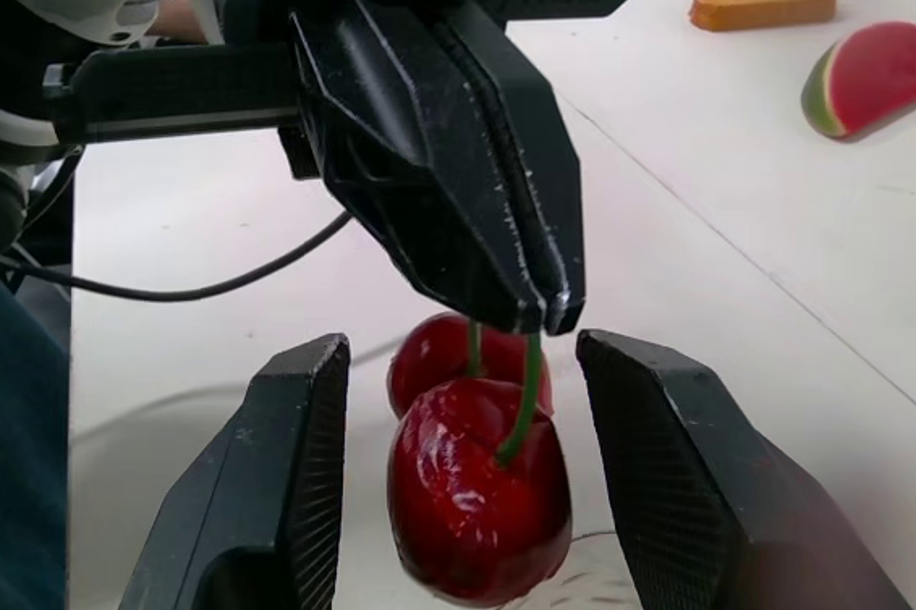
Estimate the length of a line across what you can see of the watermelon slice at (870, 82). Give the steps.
True span ≈ 6.6 cm
Edges: (847, 37), (890, 120)
Apparent span = √((890 - 847)² + (120 - 37)²) = 93 px
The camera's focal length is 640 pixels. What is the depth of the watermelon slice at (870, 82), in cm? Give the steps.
Distance from the camera = focal length × true span / apparent span = 640 × 6.6 / 93 = 45.4 cm
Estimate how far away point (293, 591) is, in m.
0.060
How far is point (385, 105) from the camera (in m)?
0.076
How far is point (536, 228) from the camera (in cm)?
6.6
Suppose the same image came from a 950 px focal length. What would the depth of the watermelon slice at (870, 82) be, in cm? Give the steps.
Distance from the camera = focal length × true span / apparent span = 950 × 6.6 / 93 = 67.4 cm
